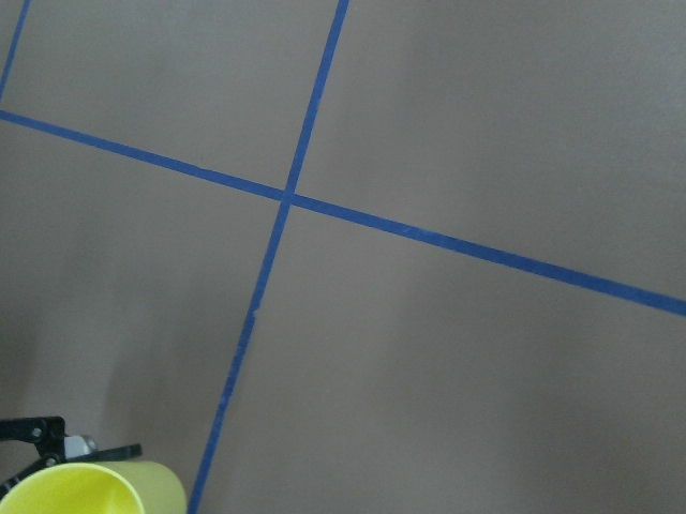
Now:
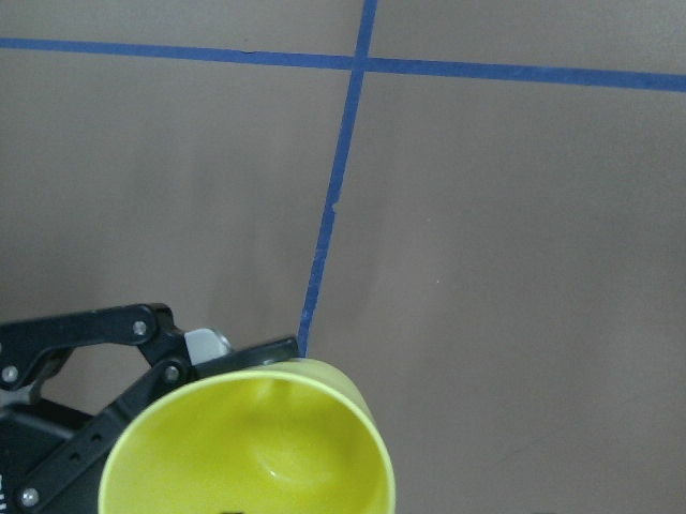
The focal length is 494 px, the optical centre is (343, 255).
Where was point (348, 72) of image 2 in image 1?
[278, 203]
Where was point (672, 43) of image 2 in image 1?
[523, 230]
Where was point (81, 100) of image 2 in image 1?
[65, 180]
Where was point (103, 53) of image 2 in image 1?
[87, 144]
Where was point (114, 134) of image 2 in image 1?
[87, 215]
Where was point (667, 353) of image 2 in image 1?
[488, 483]
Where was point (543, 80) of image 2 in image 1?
[424, 241]
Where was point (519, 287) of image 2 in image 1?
[385, 408]
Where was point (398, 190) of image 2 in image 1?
[304, 309]
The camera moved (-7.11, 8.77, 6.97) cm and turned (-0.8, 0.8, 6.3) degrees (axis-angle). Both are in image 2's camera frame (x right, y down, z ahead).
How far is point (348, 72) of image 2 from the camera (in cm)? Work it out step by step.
Match in image 1: (278, 203)
Lens distortion: small
Corrected for the turn = (278, 203) rotated by (0.8, -0.8, -6.3) degrees = (265, 204)
Shift in y = 204 - 72 = 132 px
Pixels from centre = 204 - 255 = -51 px
Depth = (focal length * move down - pixels from centre * move ahead) / shift = (494 * 8.77 - (-51) * 6.97) / 132 = (4332.38 - (-355.47)) / 132 = 4687.85 / 132 = 35.5 cm
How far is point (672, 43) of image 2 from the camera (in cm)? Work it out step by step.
Match in image 1: (523, 230)
Lens distortion: small
Corrected for the turn = (523, 230) rotated by (0.8, -0.8, -6.3) degrees = (511, 204)
Shift in x = 511 - 672 = -161 px
Pixels from centre = 511 - 343 = 168 px
Depth = (focal length * move right - pixels from centre * move ahead) / shift = (494 * (-7.11) - 168 * 6.97) / (-161) = (-3512.34 - 1170.96) / (-161) = -4683.3 / (-161) = 29.1 cm
